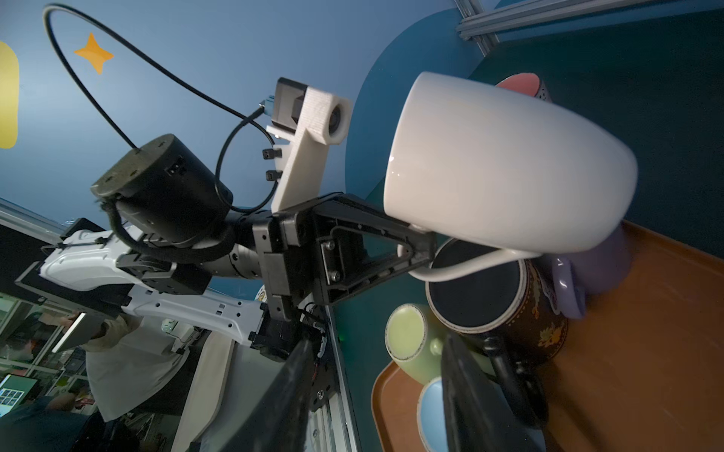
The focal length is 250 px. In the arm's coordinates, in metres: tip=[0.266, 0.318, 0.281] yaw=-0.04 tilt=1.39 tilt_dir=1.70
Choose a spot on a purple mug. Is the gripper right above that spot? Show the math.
Purple mug: at (603, 269)
Going straight down, the gripper lands: below the picture
Offset right in the picture ≈ 0.105 m
Offset up in the picture ≈ 0.111 m
Picture right, in the arm's axes = (cos(yaw), sin(yaw)) = (cos(-0.04), sin(-0.04)) = (0.999, -0.040)
Picture up, in the arm's axes = (-sin(yaw), cos(yaw)) = (0.040, 0.999)
Move = offset right · picture right + offset up · picture up = 0.105 · (0.999, -0.040) + 0.111 · (0.040, 0.999) = (0.109, 0.107) m
Goal = tip + move = (0.266, 0.318) + (0.109, 0.107) = (0.375, 0.425) m
Distance to move = √(0.109² + 0.107²) = 0.153 m
Lined up (within 0.02 m)? 0.153 ≥ 0.02, so no
